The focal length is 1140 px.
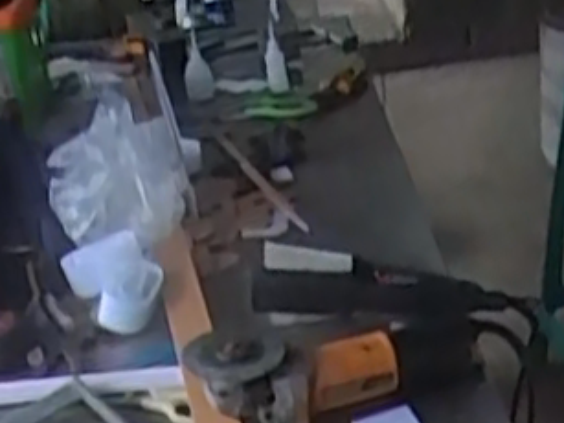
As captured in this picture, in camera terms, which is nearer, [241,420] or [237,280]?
[241,420]

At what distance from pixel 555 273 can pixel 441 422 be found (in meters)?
1.199

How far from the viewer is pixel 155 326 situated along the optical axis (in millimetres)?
1245

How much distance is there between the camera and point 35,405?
3.734 feet

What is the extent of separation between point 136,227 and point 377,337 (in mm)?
403

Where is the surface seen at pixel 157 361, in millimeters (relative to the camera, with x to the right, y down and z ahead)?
(-125, 152, 1168)

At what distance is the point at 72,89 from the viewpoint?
6.896 feet

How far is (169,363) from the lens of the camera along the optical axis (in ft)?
3.818

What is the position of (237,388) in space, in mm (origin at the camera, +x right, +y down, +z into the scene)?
(-38, 154, 990)

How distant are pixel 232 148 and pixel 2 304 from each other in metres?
0.475

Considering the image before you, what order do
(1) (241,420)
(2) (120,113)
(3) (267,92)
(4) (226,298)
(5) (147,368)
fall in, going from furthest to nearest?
(3) (267,92), (2) (120,113), (4) (226,298), (5) (147,368), (1) (241,420)

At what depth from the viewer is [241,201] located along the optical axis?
152.5cm

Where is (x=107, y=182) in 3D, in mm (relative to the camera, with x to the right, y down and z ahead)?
(-200, -32, 1352)

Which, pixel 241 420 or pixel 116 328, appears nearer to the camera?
pixel 241 420

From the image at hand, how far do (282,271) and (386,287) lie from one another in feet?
0.377

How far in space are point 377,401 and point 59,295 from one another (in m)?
0.461

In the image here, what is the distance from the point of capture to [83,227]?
1365 mm

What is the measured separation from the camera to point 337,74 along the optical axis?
181.4 cm

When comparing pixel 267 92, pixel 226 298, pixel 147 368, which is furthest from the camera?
pixel 267 92

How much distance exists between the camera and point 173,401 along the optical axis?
109.9 centimetres

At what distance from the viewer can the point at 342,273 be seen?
1207 millimetres

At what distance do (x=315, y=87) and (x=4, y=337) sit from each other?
720mm

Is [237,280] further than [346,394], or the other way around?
[237,280]
